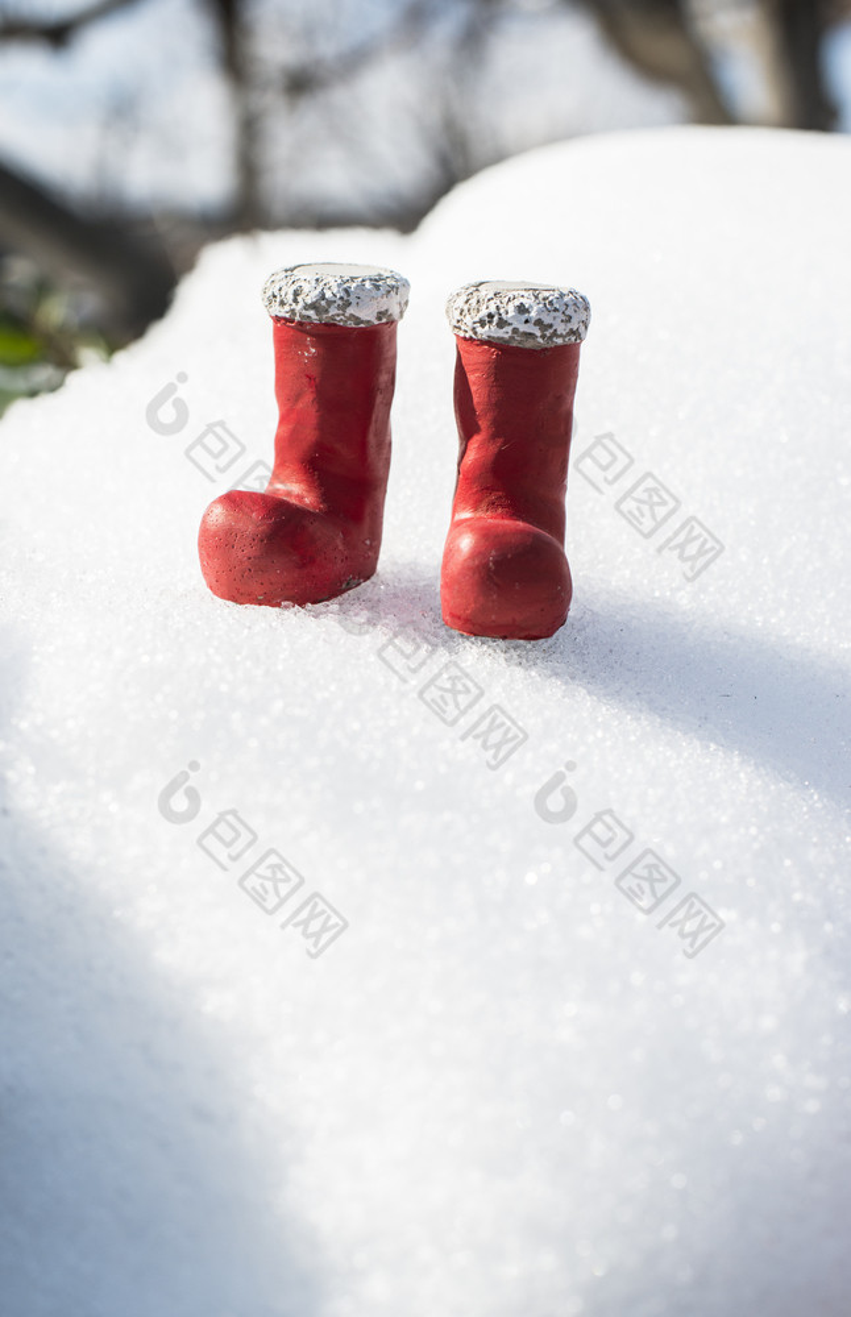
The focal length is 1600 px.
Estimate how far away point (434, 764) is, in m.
0.21
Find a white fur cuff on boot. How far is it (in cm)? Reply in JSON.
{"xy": [336, 294], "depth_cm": 21.8}
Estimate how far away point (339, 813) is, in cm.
19.9
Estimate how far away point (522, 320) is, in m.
0.21
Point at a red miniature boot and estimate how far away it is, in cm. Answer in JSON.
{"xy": [511, 457], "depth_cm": 22.5}
